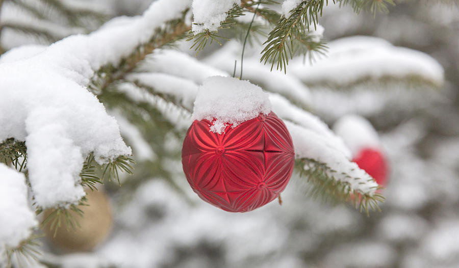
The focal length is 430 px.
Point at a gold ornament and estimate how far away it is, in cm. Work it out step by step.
Pixel: (86, 223)
Edges: (54, 245), (110, 206)
Size in pixels = sqrt((110 - 54)**2 + (245 - 206)**2) = 68 px
Real size ~ 7.5 cm
Depth = focal length * real size / size in pixels = 430 * 7.5 / 68 = 47.4 cm
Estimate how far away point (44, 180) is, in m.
0.218
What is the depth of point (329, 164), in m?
0.292
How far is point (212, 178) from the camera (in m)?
0.259
